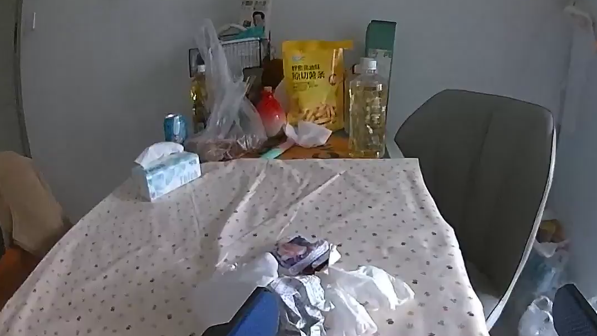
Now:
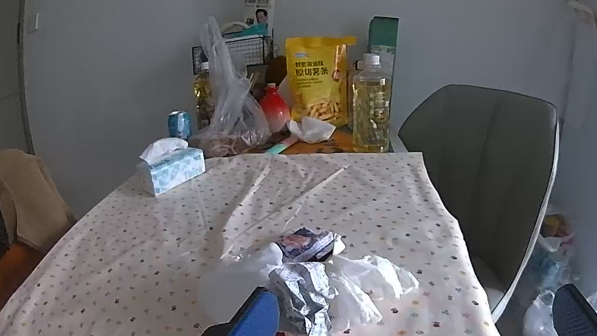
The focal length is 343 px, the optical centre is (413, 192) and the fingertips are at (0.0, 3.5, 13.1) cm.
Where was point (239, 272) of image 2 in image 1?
[234, 281]
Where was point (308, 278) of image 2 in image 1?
[303, 292]
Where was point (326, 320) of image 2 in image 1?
[321, 332]
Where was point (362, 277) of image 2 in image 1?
[357, 288]
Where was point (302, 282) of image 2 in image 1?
[298, 296]
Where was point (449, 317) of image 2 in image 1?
[444, 328]
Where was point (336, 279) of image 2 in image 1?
[331, 291]
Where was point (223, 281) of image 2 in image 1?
[219, 289]
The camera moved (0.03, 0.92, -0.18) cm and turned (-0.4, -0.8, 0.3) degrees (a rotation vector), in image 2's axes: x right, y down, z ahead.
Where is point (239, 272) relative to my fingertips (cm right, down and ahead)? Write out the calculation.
Match in image 1: (234, 281)
Lens distortion: too large to triangulate
Depth by eye ≈ 28.9 cm
Right of the camera ≈ -16.5 cm
Down from the camera ≈ 7.5 cm
Offset = (right, down, depth) − fingertips = (-16.5, 7.5, 28.9) − (0.0, 3.5, 13.1) = (-16.5, 4.0, 15.8) cm
Between the fingers? no
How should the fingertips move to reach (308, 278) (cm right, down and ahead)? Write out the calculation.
Match in image 1: (303, 292)
Lens distortion: too large to triangulate
Depth by eye ≈ 24.8 cm
Right of the camera ≈ -8.0 cm
Down from the camera ≈ 6.5 cm
Offset = (right, down, depth) − fingertips = (-8.0, 6.5, 24.8) − (0.0, 3.5, 13.1) = (-8.0, 3.0, 11.7) cm
Between the fingers? no
